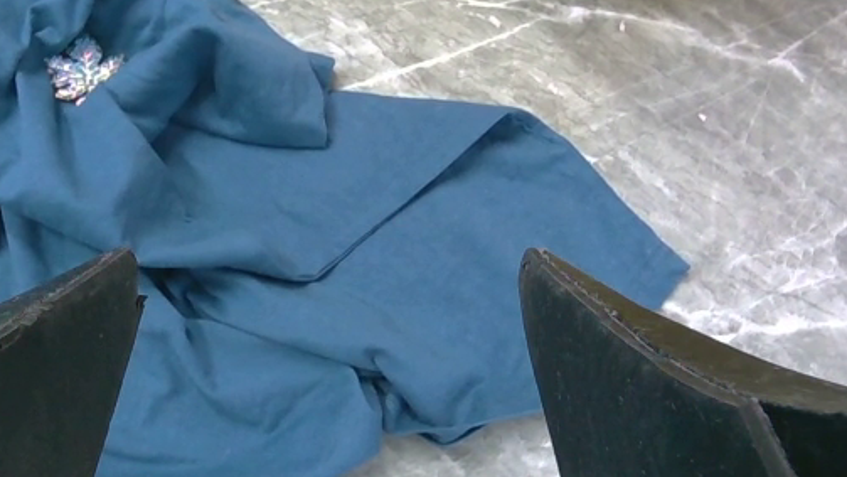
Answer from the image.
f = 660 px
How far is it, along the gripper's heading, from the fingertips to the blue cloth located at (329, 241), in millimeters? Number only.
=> 124
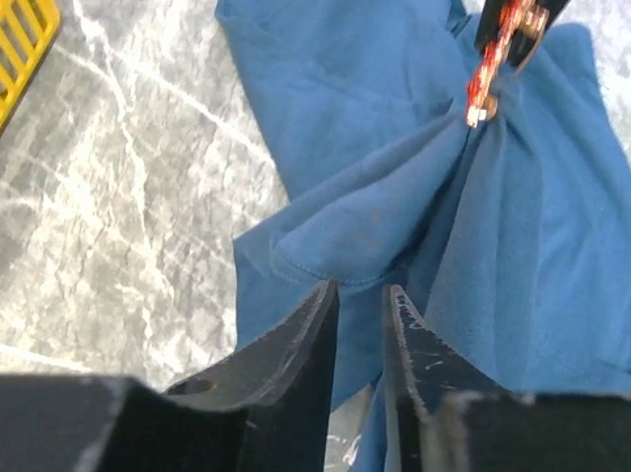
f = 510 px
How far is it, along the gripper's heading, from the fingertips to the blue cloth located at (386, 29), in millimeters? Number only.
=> 302
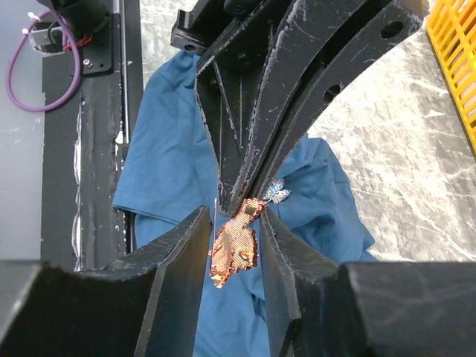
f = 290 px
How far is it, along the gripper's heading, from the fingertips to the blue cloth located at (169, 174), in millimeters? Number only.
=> 174
